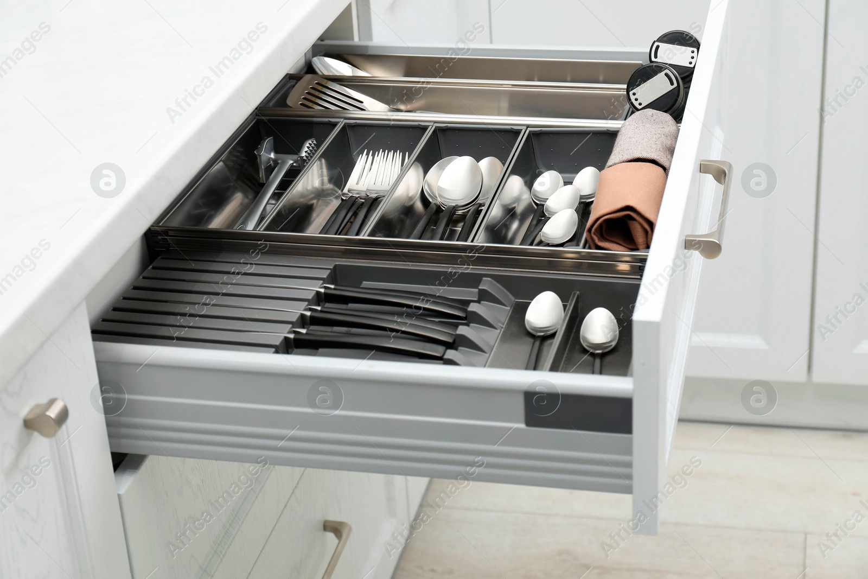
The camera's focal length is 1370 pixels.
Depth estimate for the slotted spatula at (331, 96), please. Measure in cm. 155.6 centimeters, roughly.
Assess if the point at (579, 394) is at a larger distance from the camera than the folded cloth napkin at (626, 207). No
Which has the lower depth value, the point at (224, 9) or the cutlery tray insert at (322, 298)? I'd say the cutlery tray insert at (322, 298).
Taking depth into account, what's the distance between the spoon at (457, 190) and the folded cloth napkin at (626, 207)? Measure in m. roughly 0.220 meters
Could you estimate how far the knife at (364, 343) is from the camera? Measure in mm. The camera is 1152 millimeters from the knife at (364, 343).
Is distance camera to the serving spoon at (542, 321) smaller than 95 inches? Yes
